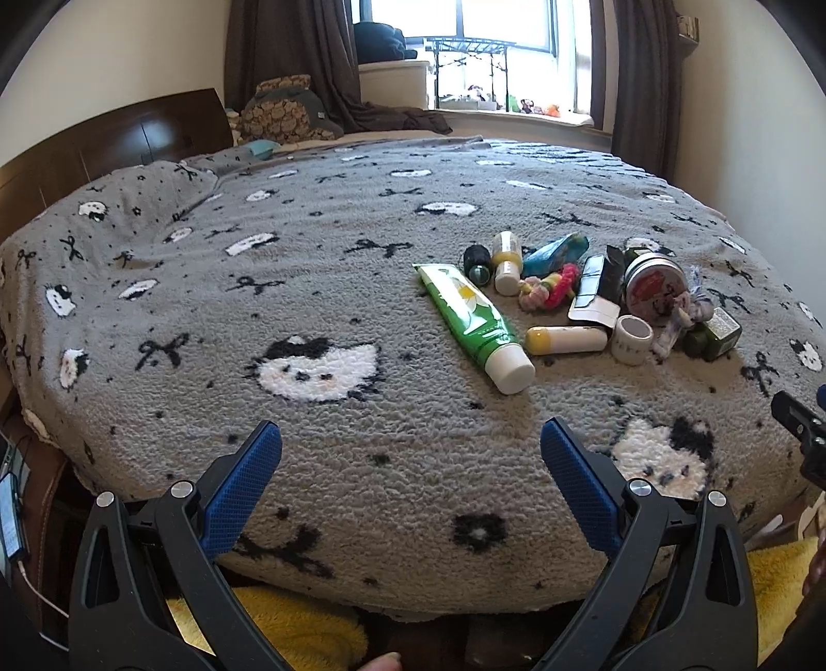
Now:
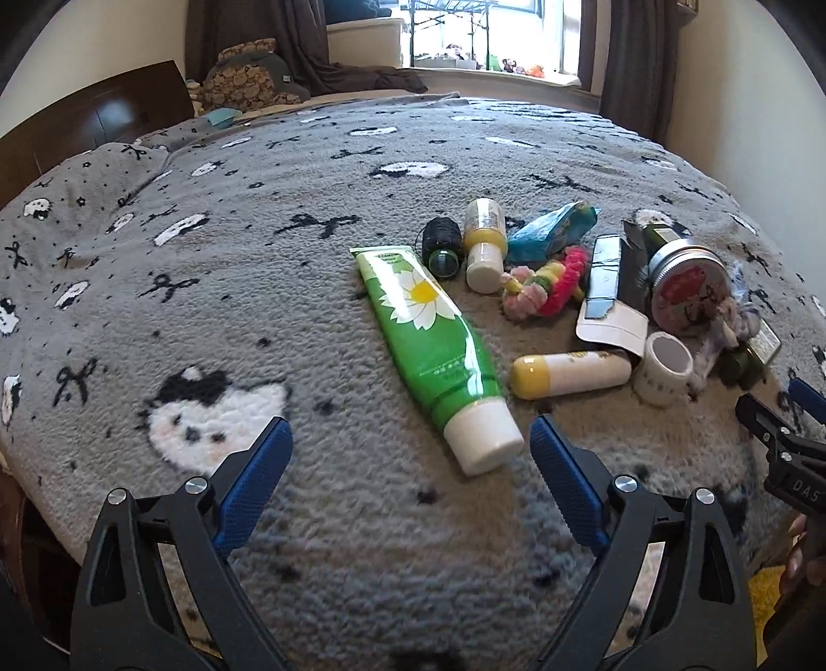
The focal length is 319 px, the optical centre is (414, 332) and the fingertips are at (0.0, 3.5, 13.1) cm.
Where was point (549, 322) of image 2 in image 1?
[552, 313]
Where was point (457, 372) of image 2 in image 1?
[491, 331]
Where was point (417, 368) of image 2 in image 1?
[465, 332]
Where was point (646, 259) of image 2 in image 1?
[623, 271]
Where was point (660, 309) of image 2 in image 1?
[633, 305]
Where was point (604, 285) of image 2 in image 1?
[589, 287]
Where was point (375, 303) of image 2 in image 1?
[434, 298]
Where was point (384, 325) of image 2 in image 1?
[442, 311]
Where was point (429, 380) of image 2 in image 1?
[473, 338]
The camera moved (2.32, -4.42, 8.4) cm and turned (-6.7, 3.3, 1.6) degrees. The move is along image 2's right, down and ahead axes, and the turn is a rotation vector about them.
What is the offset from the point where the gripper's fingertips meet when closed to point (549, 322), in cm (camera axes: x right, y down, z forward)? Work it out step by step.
Match in image 1: (552, 313)
Lens distortion: small
Corrected for the turn = (552, 313) rotated by (6.7, -3.3, -1.6) degrees = (531, 272)
Parallax in y = 272 - 322 = -50 px
Pixels from centre = 272 - 332 = -60 px
Depth = (focal length × move down - pixels from centre × move ahead) / parallax = (319 × (-4.42) - (-60) × 8.4) / (-50) = (-1409.98 - (-504)) / (-50) = -905.98 / (-50) = 18.1 cm
Right of the camera ≈ 8.2 cm
Down from the camera ≈ -0.6 cm
From the fingertips = (right, down, depth) - fingertips = (8.2, -0.6, 18.1) - (0.0, 3.5, 13.1) = (8.2, -4.1, 5.0) cm
Between the fingers? no
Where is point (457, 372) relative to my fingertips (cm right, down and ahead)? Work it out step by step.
Match in image 1: (491, 331)
Lens distortion: small
Corrected for the turn = (491, 331) rotated by (6.7, -3.3, -1.6) degrees = (472, 292)
Parallax in y = 292 - 372 = -80 px
Pixels from centre = 292 - 332 = -40 px
Depth = (focal length × move down - pixels from centre × move ahead) / parallax = (319 × (-4.42) - (-40) × 8.4) / (-80) = (-1409.98 - (-336)) / (-80) = -1073.98 / (-80) = 13.4 cm
Right of the camera = (x - centre x) × depth / focal length = (457 - 414) × 13.4 / 319 = 1.8 cm
Down from the camera = (y - centre y) × depth / focal length = (372 - 332) × 13.4 / 319 = 1.7 cm
From the fingertips = (right, down, depth) - fingertips = (1.8, 1.7, 13.4) - (0.0, 3.5, 13.1) = (1.8, -1.8, 0.3) cm
Between the fingers? maybe
